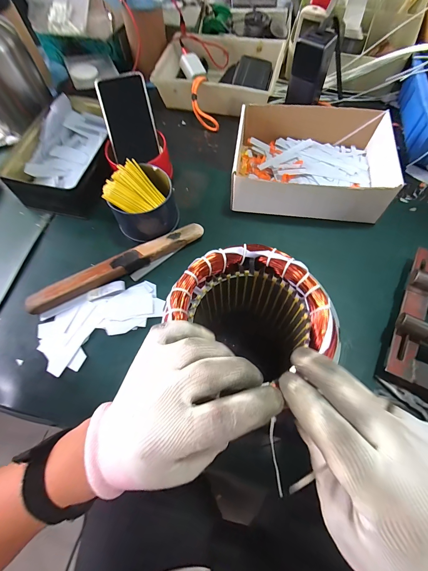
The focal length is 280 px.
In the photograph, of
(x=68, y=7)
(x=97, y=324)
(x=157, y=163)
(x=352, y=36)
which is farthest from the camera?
(x=68, y=7)

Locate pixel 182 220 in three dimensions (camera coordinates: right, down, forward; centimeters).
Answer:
(-5.3, -11.1, 47.8)

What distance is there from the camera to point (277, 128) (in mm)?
513

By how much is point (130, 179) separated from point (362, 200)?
348 millimetres

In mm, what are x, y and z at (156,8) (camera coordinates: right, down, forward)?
(-116, -555, 565)

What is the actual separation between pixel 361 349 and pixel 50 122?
0.645 m

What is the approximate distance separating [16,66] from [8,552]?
2.320ft

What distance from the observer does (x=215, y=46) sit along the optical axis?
0.616 m

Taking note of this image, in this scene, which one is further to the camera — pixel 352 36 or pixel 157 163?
pixel 352 36

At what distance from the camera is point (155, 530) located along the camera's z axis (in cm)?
45.3

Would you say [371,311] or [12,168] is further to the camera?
[12,168]

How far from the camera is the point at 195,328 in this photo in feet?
0.704

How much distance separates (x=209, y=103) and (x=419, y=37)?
16.86 inches

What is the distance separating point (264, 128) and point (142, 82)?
0.222m

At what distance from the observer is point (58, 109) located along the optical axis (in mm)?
519

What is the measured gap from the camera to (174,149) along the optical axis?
559mm

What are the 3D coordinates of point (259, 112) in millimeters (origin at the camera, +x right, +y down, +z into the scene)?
(81, -308, 501)

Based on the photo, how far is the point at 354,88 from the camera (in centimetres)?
59.8

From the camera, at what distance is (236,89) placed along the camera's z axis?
553 millimetres

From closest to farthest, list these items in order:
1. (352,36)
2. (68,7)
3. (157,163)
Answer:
(157,163), (352,36), (68,7)

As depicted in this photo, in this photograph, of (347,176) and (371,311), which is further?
(347,176)

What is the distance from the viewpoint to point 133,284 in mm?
433

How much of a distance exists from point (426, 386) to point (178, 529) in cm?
43.5
